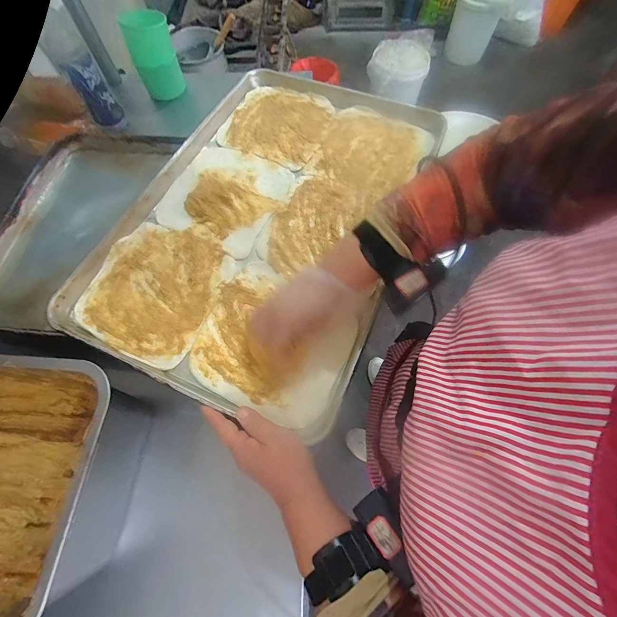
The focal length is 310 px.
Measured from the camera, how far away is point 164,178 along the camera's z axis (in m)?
0.51

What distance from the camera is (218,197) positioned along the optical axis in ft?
1.65

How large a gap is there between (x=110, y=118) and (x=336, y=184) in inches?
23.66

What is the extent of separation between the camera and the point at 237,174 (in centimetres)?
52.8

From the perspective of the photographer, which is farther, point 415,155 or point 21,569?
point 415,155

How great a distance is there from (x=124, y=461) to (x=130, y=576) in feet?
0.46

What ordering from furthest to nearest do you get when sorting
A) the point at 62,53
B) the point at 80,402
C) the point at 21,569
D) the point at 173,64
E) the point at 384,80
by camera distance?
the point at 384,80 > the point at 173,64 > the point at 62,53 > the point at 80,402 > the point at 21,569

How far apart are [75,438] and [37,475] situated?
0.05 m

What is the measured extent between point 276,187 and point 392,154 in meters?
0.21

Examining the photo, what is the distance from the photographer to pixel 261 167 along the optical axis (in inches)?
21.01

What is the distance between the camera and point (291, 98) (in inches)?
23.88

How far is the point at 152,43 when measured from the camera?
27.84 inches

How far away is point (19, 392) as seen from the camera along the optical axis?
0.45 meters

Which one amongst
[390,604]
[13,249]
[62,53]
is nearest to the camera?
[390,604]

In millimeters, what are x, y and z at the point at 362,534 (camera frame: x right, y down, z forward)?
(50, 206, 281)

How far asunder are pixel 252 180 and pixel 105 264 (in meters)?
0.26

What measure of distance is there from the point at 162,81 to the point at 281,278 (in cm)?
69.8

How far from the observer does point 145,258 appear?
1.509 ft

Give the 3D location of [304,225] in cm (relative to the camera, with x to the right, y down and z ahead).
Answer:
(-0.6, -13.0, 48.2)

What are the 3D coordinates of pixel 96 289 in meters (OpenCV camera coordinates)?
(-0.302, -0.027, 0.438)

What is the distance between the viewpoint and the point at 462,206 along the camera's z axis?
290 millimetres

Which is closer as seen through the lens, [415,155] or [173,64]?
[415,155]

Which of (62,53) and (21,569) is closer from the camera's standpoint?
(21,569)
